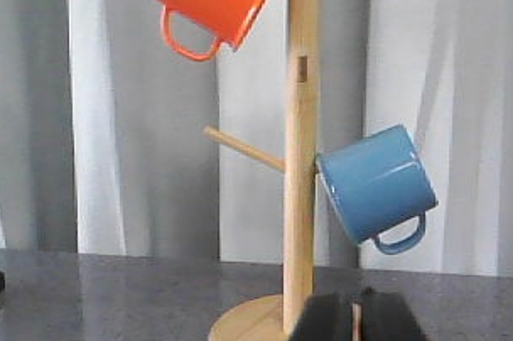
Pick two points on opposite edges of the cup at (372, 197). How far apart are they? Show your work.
Real size ~ 6.8 cm
Endpoints: (336, 213), (426, 175)
Apparent size = sqrt((426 - 336)**2 + (213 - 175)**2) = 98 px
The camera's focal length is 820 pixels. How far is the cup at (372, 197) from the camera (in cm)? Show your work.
Distance from the camera = focal length * real size / apparent size = 820 * 6.8 / 98 = 56.9 cm
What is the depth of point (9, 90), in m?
0.756
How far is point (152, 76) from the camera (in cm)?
75.1
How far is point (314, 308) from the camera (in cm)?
10.7
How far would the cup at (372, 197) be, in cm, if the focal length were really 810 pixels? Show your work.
Distance from the camera = focal length * real size / apparent size = 810 * 6.8 / 98 = 56.2 cm
